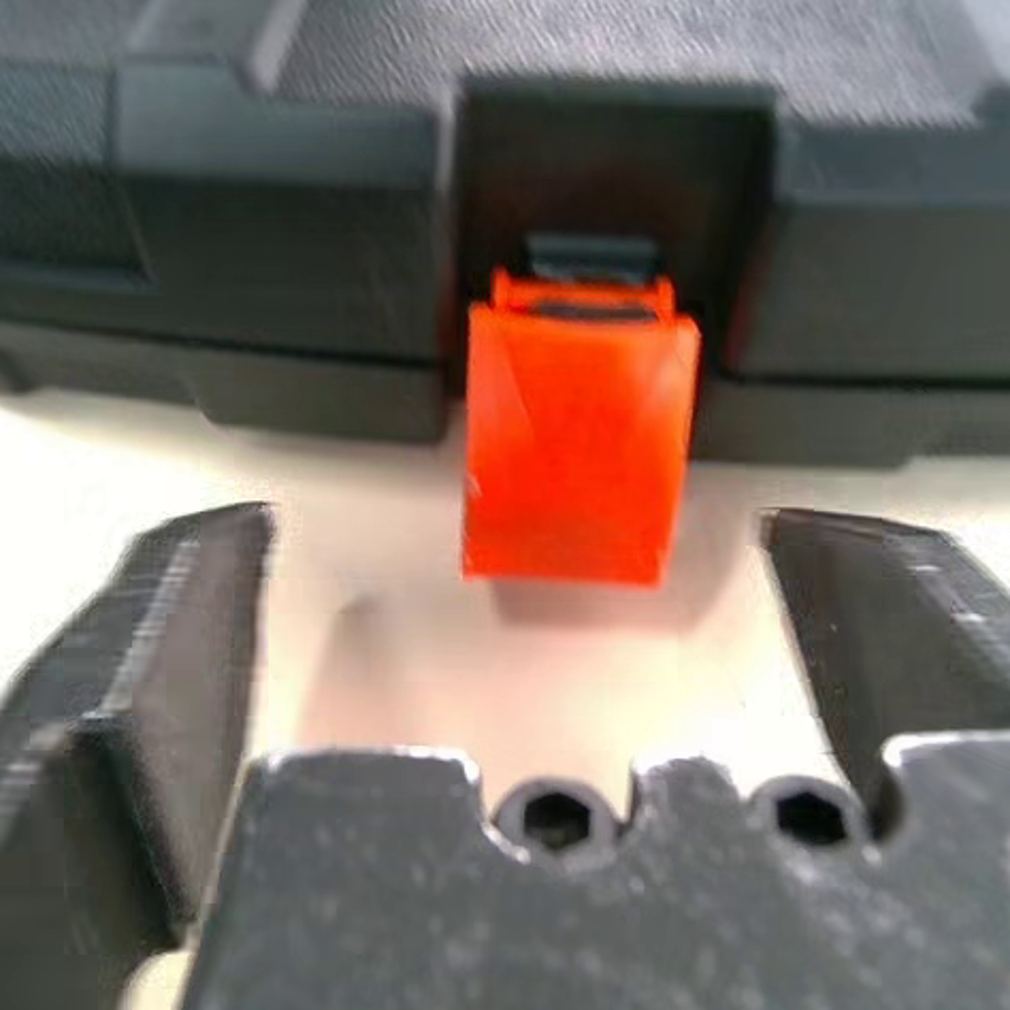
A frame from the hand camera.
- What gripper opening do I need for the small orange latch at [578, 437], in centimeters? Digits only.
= 2.6
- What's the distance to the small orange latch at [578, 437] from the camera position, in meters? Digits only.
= 0.097
